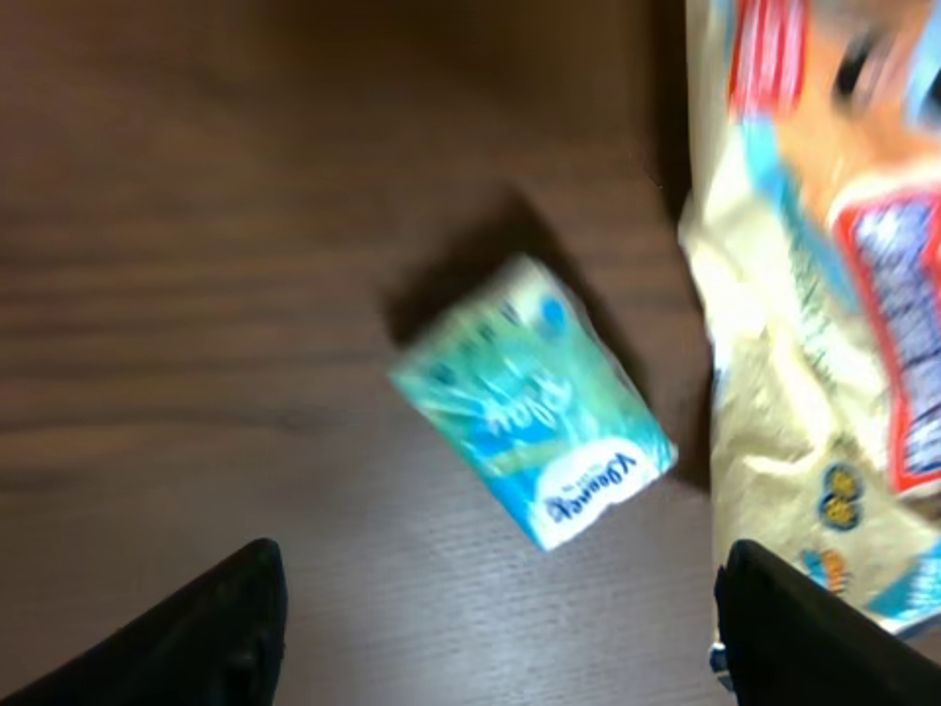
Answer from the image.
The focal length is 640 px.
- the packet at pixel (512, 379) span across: 49 mm
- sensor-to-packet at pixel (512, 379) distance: 169 mm
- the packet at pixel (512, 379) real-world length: 71 mm
